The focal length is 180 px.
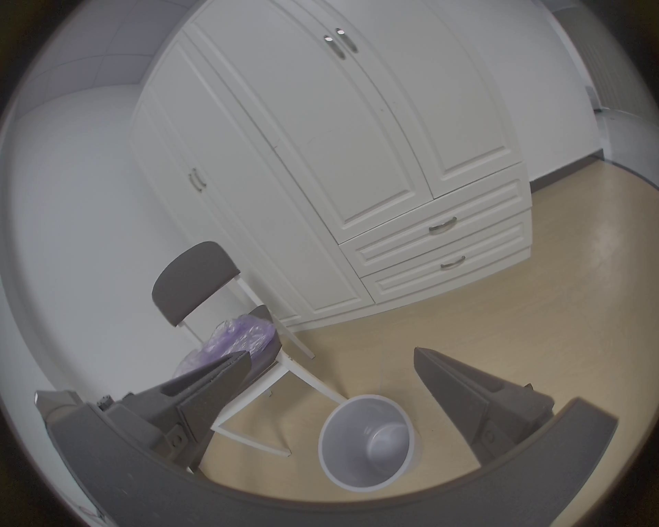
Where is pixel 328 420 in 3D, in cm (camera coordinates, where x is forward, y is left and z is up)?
(36.2, 0.0, -39.5)

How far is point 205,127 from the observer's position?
1.723ft

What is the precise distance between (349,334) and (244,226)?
754 mm

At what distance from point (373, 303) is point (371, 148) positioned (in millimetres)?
680

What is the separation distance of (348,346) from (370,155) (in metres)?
0.83

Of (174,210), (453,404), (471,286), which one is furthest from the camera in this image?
(174,210)

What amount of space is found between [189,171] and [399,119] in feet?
2.98

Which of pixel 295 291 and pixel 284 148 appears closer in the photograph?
pixel 284 148

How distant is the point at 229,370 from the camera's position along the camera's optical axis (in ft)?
0.21

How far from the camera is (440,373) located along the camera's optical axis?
0.06 meters

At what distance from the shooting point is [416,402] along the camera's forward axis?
460 mm

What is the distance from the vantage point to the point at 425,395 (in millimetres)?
461

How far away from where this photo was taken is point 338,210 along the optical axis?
642 millimetres

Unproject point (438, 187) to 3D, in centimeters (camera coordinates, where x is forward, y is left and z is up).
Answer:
(51.5, -37.1, 26.1)

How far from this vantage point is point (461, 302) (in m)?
0.65

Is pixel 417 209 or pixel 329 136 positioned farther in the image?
pixel 417 209

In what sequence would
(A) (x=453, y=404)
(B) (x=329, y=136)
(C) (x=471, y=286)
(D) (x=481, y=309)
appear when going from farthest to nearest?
(C) (x=471, y=286) → (D) (x=481, y=309) → (B) (x=329, y=136) → (A) (x=453, y=404)

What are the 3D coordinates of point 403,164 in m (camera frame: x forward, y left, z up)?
(0.505, -0.242, 0.323)

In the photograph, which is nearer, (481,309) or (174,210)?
(481,309)

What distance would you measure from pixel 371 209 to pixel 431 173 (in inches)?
9.50

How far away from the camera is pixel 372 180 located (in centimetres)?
55.8

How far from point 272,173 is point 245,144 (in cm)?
16.1

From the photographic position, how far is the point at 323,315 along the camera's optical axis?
38.97 inches
